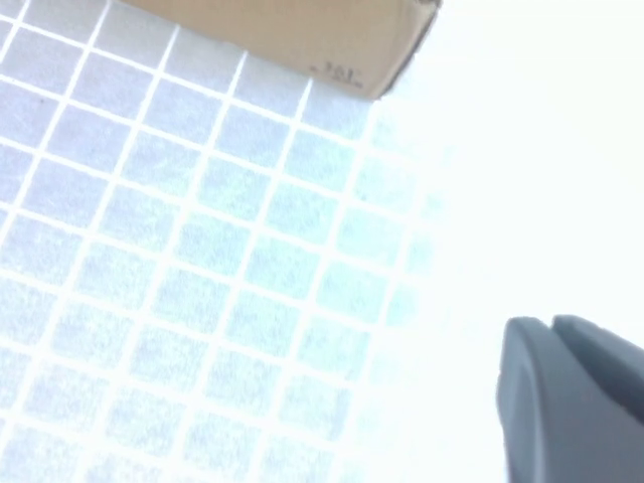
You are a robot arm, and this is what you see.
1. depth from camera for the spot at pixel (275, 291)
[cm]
Estimated at 39.0 cm.
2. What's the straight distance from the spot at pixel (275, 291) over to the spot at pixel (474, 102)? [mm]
Approximately 197 mm.
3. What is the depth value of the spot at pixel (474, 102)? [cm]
43.3 cm from the camera.
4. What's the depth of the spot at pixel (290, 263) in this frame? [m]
I'd estimate 0.395 m.
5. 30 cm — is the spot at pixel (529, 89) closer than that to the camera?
no
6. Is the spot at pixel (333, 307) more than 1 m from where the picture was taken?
no
